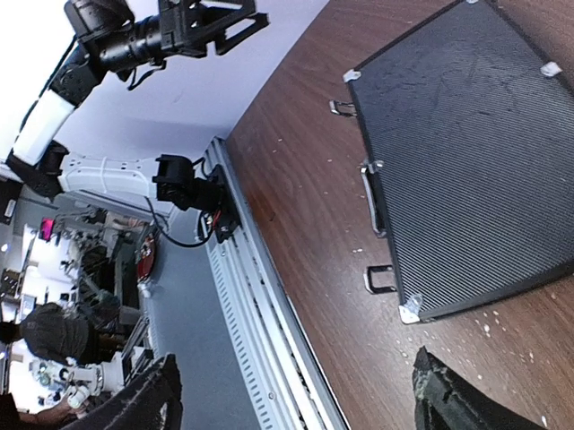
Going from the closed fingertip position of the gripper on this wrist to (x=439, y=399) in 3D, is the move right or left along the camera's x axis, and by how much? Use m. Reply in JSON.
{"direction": "right", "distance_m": 0.042}

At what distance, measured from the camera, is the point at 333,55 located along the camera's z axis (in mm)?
491

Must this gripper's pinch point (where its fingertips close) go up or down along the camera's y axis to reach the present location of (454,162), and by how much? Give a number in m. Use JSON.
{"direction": "up", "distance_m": 0.096}

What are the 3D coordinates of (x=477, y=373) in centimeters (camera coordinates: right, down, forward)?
(16.4, 14.1, 20.8)

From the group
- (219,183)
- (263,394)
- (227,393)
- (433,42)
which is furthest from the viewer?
(219,183)

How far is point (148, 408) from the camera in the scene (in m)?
0.07

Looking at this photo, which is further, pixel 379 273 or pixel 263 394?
pixel 263 394

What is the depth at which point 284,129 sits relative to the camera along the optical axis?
0.53 metres

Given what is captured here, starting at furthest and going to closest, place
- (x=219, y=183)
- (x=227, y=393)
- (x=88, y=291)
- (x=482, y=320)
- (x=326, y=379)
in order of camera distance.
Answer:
1. (x=88, y=291)
2. (x=219, y=183)
3. (x=227, y=393)
4. (x=326, y=379)
5. (x=482, y=320)

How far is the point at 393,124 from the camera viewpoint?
10.94 inches

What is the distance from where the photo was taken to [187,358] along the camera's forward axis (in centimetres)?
57.0

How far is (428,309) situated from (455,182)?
102 millimetres

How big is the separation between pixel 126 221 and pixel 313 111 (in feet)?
2.67

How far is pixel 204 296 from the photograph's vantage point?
0.58 metres

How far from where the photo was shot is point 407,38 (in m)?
0.29

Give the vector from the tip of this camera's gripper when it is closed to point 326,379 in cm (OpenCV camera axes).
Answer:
(4.0, 14.5, 23.4)

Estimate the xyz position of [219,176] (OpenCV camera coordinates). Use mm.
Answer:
(-157, -79, 649)

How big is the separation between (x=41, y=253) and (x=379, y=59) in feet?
14.12

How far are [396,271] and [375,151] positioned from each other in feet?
0.39

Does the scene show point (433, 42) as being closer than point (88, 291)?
Yes

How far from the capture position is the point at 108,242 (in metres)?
1.29

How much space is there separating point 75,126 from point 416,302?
0.79 m

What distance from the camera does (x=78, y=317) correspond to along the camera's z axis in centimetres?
243.7

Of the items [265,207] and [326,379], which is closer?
[326,379]

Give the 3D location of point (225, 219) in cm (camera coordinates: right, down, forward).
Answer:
(-12.6, 1.1, 57.6)

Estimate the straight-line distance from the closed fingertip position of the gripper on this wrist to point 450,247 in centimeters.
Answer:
16.8

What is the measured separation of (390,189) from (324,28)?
0.45 m
